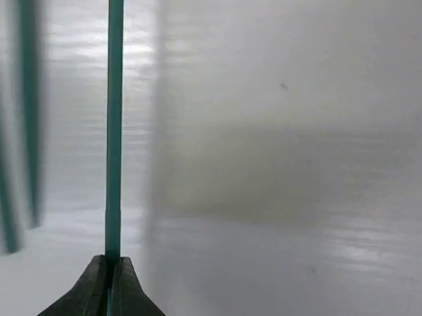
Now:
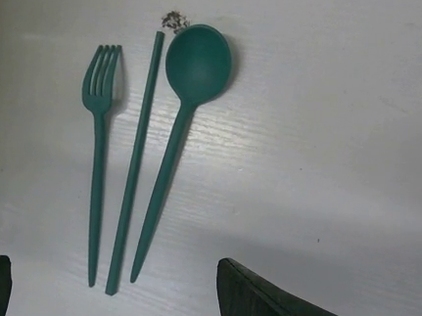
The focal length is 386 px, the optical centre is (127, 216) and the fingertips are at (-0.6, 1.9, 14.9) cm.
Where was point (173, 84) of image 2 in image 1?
out of view
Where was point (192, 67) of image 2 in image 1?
out of view
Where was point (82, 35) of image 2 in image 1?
out of view
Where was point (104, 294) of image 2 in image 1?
[7, 254]
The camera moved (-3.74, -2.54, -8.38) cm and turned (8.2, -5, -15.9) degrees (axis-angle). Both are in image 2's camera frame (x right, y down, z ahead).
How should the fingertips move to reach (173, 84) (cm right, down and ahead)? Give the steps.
In image 1: out of view, so can't triangulate
Estimated depth ≈ 24.5 cm
Right of the camera = (x - centre x) * depth / focal length = (173 - 127) * 24.5 / 386 = 2.9 cm
Down from the camera = (y - centre y) * depth / focal length = (84 - 216) * 24.5 / 386 = -8.4 cm
Offset = (right, down, depth) - fingertips = (2.9, -8.4, 24.5) - (-0.6, 1.9, 14.9) = (3.5, -10.3, 9.6) cm
Between the fingers? no
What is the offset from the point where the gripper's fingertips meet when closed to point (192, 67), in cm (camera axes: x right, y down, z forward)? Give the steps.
In image 1: out of view, so can't triangulate
Estimated depth ≈ 23.4 cm
Right of the camera = (x - centre x) * depth / focal length = (192 - 127) * 23.4 / 386 = 3.9 cm
Down from the camera = (y - centre y) * depth / focal length = (67 - 216) * 23.4 / 386 = -9.0 cm
Offset = (right, down, depth) - fingertips = (3.9, -9.0, 23.4) - (-0.6, 1.9, 14.9) = (4.5, -10.9, 8.5) cm
Between the fingers? no
